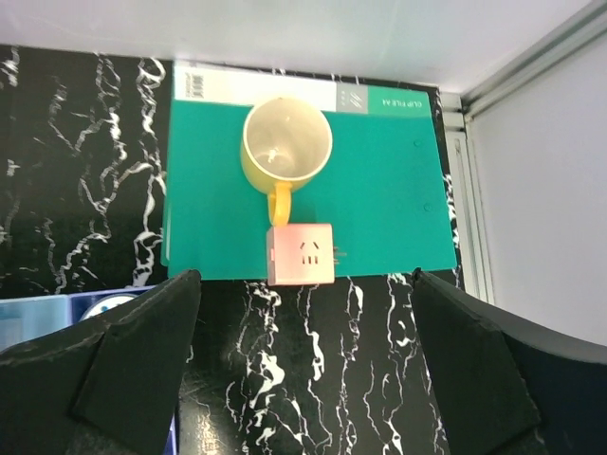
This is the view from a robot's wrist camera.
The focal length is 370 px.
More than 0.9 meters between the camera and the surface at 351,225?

No.

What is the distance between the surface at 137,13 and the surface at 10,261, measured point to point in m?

About 0.26 meters.

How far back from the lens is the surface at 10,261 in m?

About 0.35 meters.

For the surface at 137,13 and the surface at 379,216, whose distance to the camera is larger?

The surface at 379,216.

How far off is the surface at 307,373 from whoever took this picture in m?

About 0.41 meters.

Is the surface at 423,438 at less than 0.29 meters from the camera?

No.

